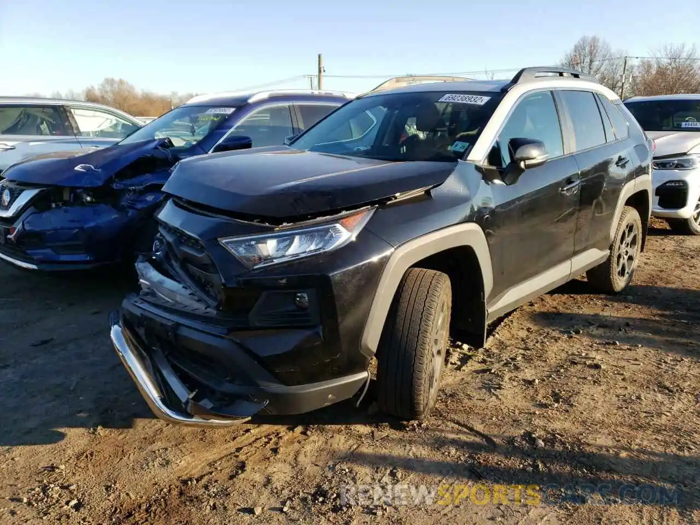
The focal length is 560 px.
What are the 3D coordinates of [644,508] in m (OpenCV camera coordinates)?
(1.21, 1.01, 2.29)

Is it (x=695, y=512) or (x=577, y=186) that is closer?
(x=695, y=512)

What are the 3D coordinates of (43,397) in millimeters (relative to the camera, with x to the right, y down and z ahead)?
(-1749, 772, 3189)

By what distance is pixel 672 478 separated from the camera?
2449 mm

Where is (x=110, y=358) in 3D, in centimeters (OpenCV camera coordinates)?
(-158, 63, 367)

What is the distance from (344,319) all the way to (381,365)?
44 cm

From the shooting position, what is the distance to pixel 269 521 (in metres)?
2.24

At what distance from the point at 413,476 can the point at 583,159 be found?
262cm

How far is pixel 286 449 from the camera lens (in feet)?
8.93

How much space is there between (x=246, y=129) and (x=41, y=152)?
12.2ft

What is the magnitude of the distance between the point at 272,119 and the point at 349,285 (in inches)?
153

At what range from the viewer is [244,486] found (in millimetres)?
2455

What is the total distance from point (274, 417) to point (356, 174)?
1.38 m

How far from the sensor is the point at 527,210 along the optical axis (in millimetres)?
3311

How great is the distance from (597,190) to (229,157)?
2.67 metres

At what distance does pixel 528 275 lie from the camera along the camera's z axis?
11.4ft

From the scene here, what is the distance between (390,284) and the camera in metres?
2.47

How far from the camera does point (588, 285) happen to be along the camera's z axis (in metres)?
5.04

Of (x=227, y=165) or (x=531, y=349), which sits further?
(x=531, y=349)

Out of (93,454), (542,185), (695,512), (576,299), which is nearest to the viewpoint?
(695,512)

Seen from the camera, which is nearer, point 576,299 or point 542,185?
point 542,185

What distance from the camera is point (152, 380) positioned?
8.31 ft

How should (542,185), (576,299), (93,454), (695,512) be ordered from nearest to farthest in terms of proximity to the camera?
(695,512) < (93,454) < (542,185) < (576,299)
